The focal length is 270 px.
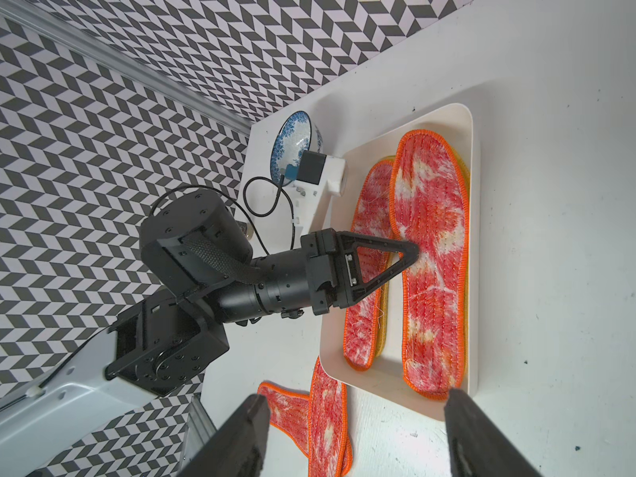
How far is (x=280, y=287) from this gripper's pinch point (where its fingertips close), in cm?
15.8

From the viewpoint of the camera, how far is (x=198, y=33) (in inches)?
19.83

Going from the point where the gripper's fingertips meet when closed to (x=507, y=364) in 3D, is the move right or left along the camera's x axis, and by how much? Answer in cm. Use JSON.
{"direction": "right", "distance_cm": 15.4}

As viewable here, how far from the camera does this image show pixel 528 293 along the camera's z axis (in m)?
0.211

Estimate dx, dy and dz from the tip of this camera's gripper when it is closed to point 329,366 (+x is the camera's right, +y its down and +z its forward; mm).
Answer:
(8, 94, 231)

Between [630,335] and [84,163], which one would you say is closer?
[630,335]

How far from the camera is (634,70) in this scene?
18.9 centimetres

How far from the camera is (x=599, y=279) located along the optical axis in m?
0.180

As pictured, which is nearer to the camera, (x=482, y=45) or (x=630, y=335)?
(x=630, y=335)

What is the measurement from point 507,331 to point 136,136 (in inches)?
30.84

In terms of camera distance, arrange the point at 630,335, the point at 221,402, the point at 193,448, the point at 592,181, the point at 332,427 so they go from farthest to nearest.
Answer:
the point at 193,448 → the point at 221,402 → the point at 332,427 → the point at 592,181 → the point at 630,335

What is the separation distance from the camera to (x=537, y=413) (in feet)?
0.628

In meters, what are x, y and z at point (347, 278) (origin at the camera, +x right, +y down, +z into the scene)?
(0.027, 0.034, 0.235)

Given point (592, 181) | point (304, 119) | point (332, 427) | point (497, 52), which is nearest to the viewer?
point (592, 181)

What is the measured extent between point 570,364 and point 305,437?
0.330 m

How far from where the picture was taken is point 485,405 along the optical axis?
8.61 inches

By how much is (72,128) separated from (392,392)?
0.747m

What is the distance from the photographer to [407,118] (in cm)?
34.6

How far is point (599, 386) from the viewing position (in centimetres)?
16.9

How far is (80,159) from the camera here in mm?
595

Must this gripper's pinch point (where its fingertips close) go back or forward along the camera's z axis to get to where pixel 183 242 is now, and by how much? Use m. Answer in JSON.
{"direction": "forward", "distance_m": 0.122}

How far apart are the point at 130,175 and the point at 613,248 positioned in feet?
2.658

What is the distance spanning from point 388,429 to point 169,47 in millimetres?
719

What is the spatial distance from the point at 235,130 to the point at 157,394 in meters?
0.691

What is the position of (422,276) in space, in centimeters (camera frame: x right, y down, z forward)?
(10.8, 3.7, 26.6)

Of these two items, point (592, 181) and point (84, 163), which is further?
point (84, 163)

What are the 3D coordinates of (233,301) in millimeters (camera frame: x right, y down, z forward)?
(-79, 57, 257)
